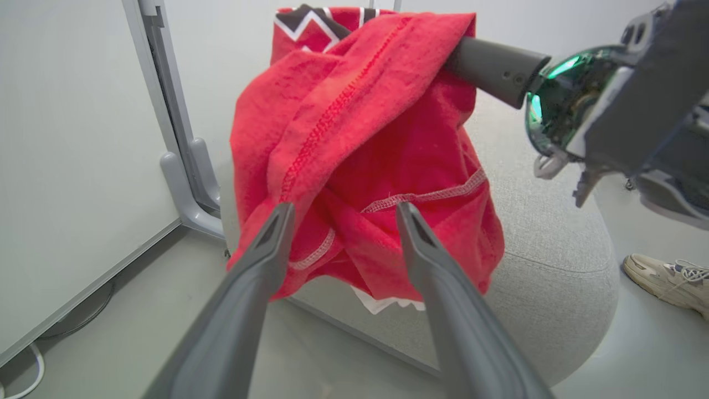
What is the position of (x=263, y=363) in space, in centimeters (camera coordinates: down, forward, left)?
(30.3, 47.4, 16.0)

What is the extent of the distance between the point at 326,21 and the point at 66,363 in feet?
2.260

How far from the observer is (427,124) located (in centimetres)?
14.7

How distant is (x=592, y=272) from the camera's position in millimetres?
269

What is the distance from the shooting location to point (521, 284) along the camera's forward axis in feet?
0.896

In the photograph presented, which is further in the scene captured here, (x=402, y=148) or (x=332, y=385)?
(x=332, y=385)

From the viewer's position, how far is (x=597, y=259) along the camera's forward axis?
10.92 inches

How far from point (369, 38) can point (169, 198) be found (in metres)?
0.634

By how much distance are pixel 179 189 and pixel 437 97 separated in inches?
25.22

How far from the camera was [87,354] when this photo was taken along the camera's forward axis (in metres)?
0.452

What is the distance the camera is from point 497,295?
0.281m

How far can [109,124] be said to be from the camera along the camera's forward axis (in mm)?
441

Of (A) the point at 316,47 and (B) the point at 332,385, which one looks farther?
(B) the point at 332,385

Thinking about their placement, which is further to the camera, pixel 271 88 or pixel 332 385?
pixel 332 385

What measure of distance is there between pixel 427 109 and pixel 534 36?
1.234 m

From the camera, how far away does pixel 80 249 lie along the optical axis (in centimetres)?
44.7

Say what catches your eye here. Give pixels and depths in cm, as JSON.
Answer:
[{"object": "grey post", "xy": [183, 167], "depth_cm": 61.0}]

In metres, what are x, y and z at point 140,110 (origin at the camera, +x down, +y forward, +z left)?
(-0.150, 0.484, 0.389)
